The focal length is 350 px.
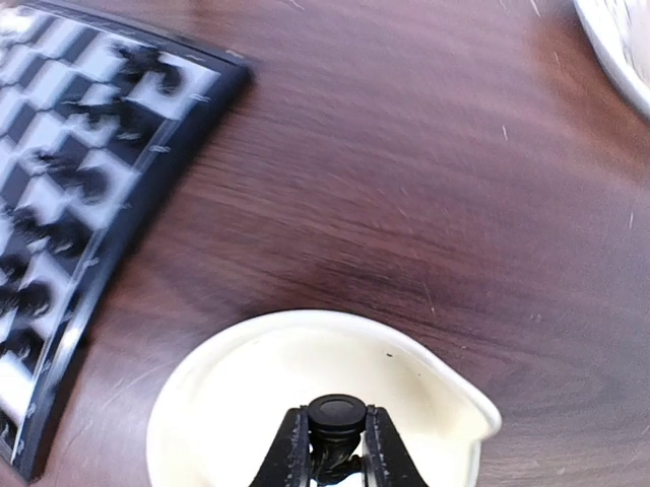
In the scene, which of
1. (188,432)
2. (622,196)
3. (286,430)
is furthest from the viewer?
(622,196)

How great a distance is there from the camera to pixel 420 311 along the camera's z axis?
0.498ft

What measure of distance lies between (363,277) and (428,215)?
0.142 ft

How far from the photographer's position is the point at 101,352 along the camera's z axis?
0.144 m

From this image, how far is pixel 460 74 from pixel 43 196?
24.5cm

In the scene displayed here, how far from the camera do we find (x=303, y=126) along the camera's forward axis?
167 mm

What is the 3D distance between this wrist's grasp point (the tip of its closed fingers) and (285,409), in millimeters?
56

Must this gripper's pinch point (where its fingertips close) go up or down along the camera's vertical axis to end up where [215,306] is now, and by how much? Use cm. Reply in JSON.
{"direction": "up", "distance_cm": 2.4}

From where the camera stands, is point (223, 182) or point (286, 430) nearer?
point (286, 430)

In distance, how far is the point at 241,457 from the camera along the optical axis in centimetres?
13.7

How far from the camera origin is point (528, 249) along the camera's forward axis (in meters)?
0.158

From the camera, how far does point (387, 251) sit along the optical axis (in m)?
0.156

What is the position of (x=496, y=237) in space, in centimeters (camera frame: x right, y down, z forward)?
(8.3, -0.1, 15.9)

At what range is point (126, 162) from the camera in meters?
0.144

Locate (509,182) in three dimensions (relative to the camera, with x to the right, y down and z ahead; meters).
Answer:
(0.095, -0.031, 0.164)

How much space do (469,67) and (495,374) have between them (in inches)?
6.77

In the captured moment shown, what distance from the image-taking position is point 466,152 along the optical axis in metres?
0.166

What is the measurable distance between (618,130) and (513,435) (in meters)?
0.212

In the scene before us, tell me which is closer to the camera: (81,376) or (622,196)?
(81,376)

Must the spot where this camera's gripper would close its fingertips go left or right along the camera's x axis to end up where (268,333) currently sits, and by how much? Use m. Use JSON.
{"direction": "left", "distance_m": 0.028}

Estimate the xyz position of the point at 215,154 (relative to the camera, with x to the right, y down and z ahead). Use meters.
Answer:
(-0.057, -0.043, 0.163)

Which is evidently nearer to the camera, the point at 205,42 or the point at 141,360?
the point at 141,360

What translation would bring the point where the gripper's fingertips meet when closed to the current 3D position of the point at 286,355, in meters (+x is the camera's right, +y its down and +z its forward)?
(-0.020, -0.005, 0.050)

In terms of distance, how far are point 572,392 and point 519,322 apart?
0.058 m

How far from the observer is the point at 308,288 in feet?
0.501

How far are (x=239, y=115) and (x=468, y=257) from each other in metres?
0.136

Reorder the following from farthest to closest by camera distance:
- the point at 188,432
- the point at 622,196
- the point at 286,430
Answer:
the point at 622,196 > the point at 188,432 > the point at 286,430
